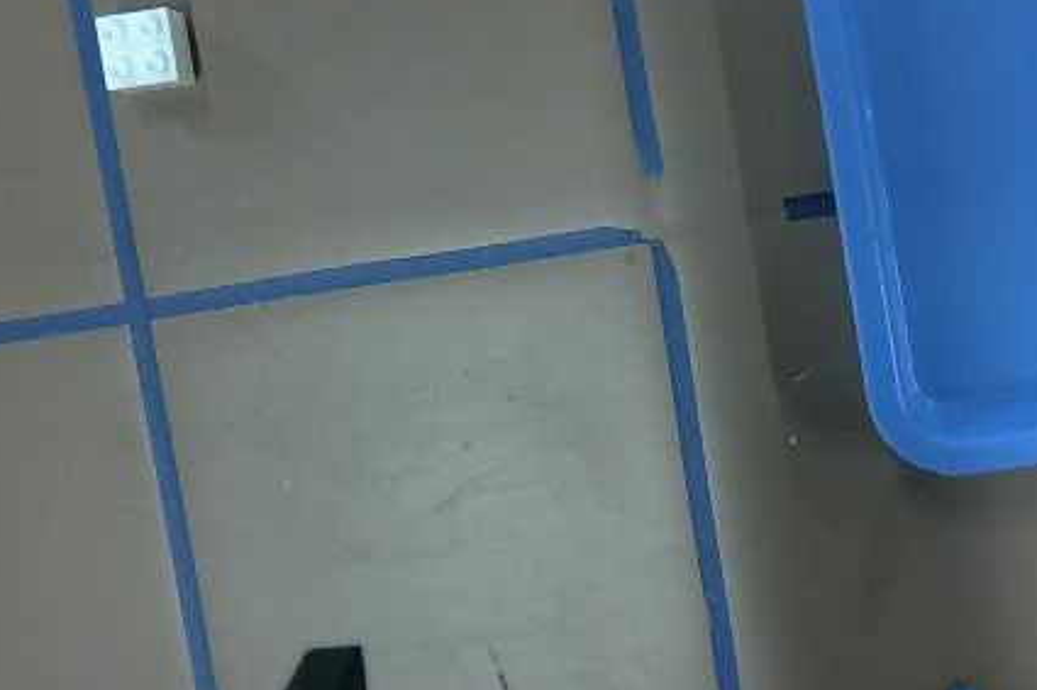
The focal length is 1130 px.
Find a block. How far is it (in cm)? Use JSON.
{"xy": [145, 45], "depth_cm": 49.4}
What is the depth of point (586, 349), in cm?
51.1
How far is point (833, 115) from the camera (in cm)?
46.5
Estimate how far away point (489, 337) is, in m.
0.51
